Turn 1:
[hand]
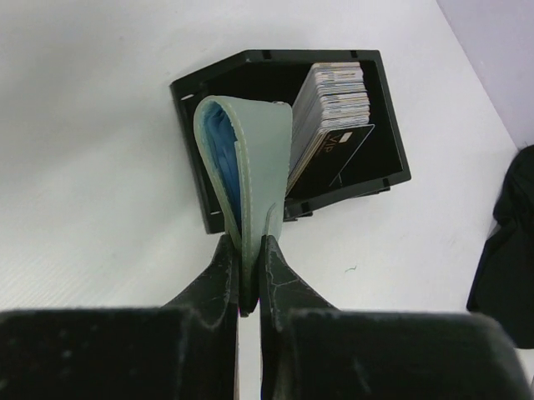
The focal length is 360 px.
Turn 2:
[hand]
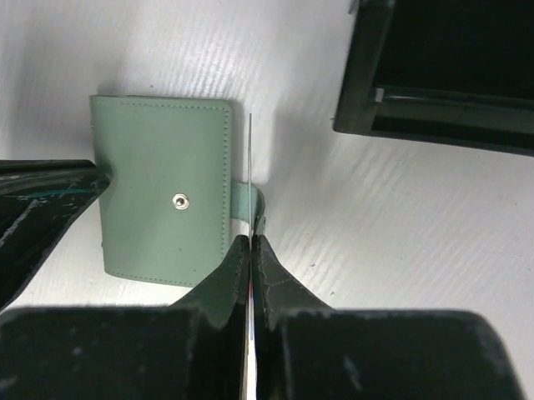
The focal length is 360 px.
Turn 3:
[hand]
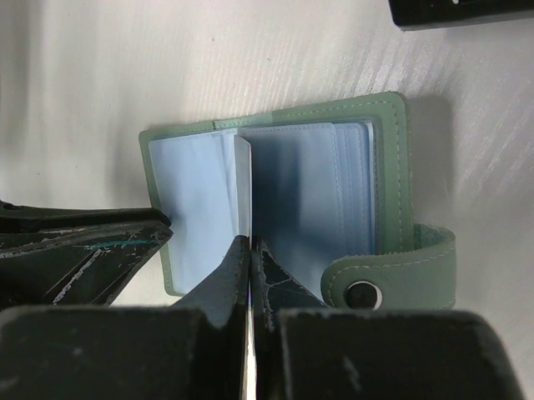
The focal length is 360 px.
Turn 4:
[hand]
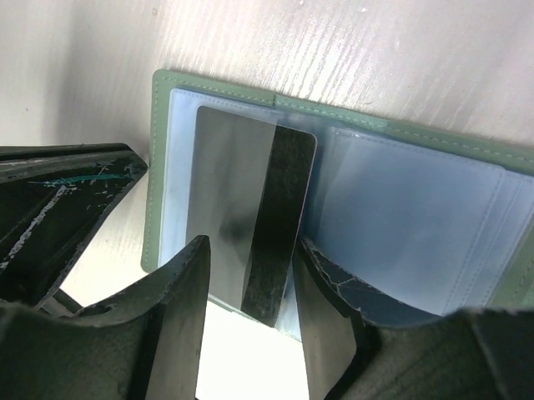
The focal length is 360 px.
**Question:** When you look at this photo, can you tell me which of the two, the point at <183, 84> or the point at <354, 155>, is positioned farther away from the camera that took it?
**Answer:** the point at <183, 84>

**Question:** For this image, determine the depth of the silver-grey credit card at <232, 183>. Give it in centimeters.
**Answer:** around 15.5 cm

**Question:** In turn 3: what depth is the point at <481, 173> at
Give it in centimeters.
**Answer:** around 12.1 cm

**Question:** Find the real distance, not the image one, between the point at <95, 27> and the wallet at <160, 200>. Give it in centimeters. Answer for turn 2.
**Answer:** around 9.6 cm

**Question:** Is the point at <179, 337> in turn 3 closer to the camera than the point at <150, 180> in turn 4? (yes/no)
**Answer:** yes

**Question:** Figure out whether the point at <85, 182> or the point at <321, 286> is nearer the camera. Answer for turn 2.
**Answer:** the point at <85, 182>

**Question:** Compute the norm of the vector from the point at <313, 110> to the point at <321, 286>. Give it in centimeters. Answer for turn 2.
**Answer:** around 9.9 cm

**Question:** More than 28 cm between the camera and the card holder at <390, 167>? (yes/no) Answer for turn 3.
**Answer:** no

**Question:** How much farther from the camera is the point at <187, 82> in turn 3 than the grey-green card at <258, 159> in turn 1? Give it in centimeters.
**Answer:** 6.5 cm

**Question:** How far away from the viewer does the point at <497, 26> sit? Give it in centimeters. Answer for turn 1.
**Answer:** around 49.8 cm

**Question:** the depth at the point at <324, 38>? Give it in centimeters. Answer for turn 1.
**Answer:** around 39.3 cm

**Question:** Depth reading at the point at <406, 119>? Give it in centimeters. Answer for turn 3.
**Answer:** around 12.6 cm

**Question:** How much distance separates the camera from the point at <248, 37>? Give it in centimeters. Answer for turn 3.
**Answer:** around 16.1 cm

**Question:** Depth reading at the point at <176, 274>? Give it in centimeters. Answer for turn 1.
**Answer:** around 28.0 cm

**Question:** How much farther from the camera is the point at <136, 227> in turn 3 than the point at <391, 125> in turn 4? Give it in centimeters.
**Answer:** 6.0 cm

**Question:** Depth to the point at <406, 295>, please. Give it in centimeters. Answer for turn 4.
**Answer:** around 14.2 cm

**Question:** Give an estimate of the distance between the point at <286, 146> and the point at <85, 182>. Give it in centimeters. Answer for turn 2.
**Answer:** around 10.3 cm

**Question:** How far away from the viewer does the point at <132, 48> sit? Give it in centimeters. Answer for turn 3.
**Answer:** around 20.7 cm

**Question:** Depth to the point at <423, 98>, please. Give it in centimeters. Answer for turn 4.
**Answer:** around 12.3 cm

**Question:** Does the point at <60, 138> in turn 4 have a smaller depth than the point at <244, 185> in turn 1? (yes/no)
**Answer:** no

